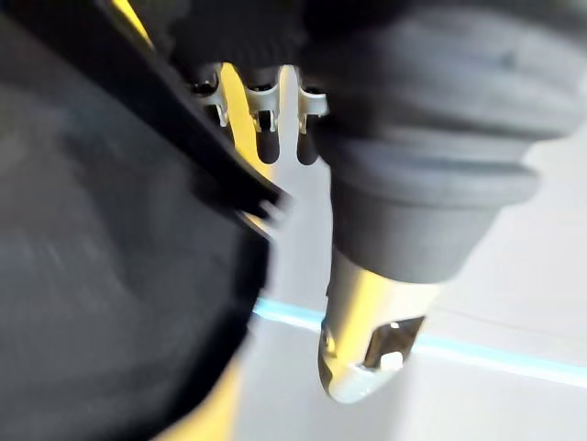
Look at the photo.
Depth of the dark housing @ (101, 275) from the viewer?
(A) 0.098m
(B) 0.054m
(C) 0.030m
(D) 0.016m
A
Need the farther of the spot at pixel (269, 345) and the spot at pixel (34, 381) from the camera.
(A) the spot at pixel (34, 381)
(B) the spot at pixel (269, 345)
B
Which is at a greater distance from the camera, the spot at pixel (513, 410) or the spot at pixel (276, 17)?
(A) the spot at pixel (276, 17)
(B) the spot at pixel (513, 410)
B
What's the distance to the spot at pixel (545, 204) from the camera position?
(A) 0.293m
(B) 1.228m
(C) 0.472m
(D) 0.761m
C
